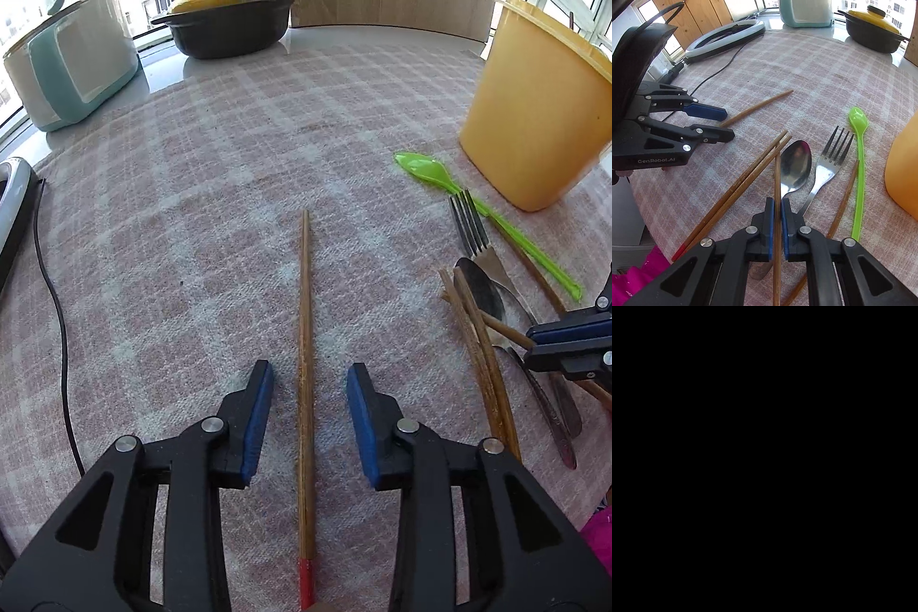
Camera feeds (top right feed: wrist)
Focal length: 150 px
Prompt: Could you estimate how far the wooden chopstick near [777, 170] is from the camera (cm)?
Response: The wooden chopstick near [777, 170] sits about 13.6 centimeters away.

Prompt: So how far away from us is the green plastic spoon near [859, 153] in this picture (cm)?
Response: 13.0 centimeters or so.

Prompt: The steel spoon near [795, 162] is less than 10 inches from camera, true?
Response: Yes

